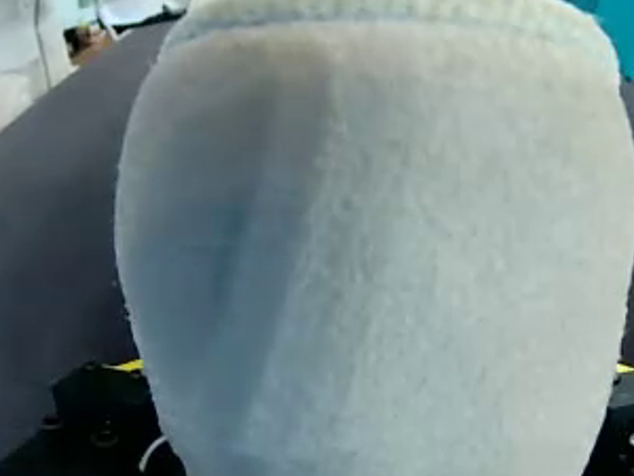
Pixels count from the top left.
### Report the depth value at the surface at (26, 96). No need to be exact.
The camera is 67cm from the surface at (26, 96).

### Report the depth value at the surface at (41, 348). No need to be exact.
The camera is 16cm from the surface at (41, 348).

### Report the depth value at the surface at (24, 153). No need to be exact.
The camera is 33cm from the surface at (24, 153).

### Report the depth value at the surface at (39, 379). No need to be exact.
The camera is 15cm from the surface at (39, 379).

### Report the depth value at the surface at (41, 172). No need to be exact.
The camera is 29cm from the surface at (41, 172).

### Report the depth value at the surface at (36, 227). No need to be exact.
The camera is 24cm from the surface at (36, 227).

